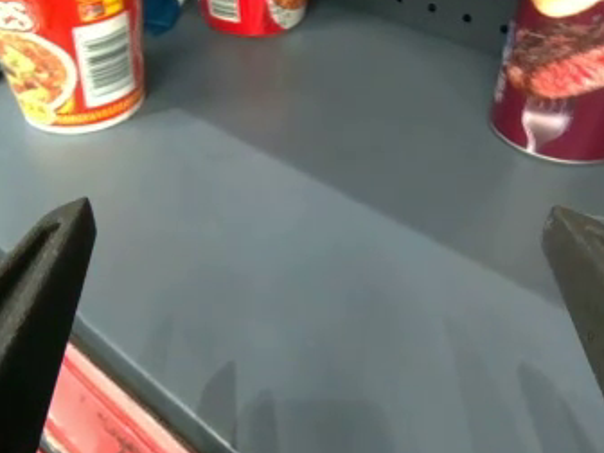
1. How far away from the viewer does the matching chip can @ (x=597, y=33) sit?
Looks like 9.5 inches.
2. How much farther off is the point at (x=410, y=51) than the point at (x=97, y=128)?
By about 2.4 inches.
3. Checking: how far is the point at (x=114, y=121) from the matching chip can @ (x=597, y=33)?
Straight line: 8.7 inches.
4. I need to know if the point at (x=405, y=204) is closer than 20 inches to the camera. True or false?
true
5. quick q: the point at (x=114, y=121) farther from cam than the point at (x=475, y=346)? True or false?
true
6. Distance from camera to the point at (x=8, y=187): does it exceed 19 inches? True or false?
false
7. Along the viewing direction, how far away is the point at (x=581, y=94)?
I'd say 10.3 inches.
